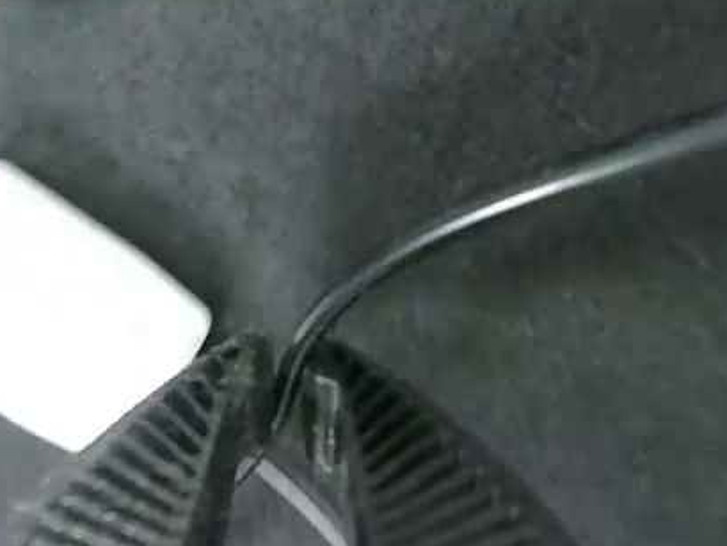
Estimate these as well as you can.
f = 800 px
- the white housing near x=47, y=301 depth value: 131 millimetres
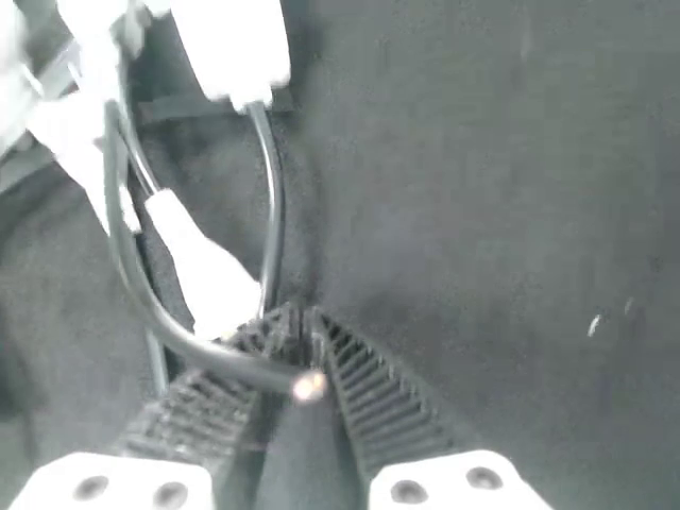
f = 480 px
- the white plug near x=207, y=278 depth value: 122 millimetres
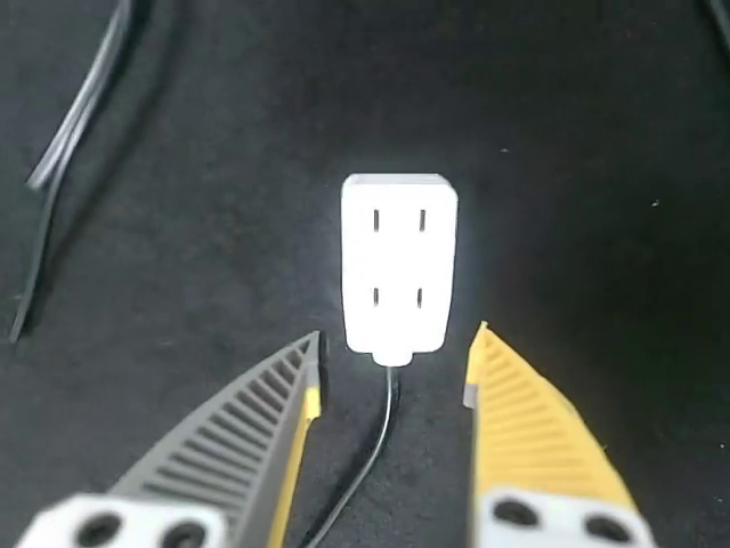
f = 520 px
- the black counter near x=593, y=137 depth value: 142 millimetres
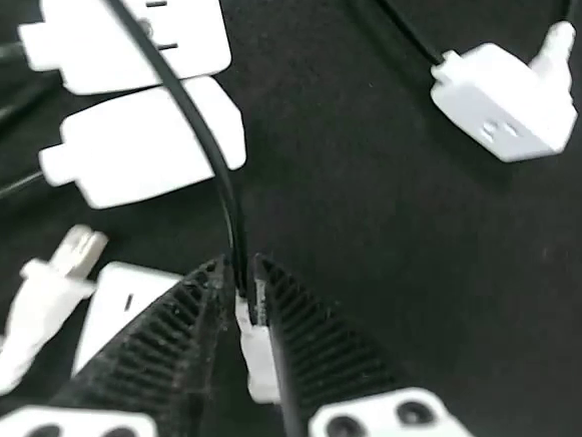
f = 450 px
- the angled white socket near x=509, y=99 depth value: 170 millimetres
